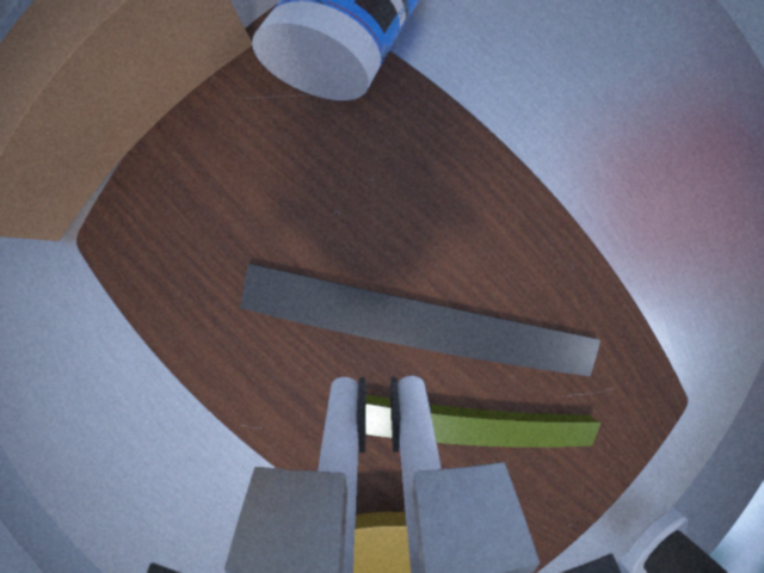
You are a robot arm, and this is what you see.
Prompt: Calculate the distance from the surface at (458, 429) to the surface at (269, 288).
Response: Around 12.7 cm

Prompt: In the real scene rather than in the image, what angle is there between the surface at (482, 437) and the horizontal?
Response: Around 0°

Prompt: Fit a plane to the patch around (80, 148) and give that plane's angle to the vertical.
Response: Around 0°

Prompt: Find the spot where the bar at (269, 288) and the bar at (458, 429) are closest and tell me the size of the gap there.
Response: Around 2.9 cm

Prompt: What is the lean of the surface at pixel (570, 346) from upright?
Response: Around 90°

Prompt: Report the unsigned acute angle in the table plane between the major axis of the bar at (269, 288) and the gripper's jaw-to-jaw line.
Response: Around 13°

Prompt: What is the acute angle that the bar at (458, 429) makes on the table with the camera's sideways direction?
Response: Around 11°

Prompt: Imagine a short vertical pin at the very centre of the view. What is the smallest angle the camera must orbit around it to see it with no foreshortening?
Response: Around 87°

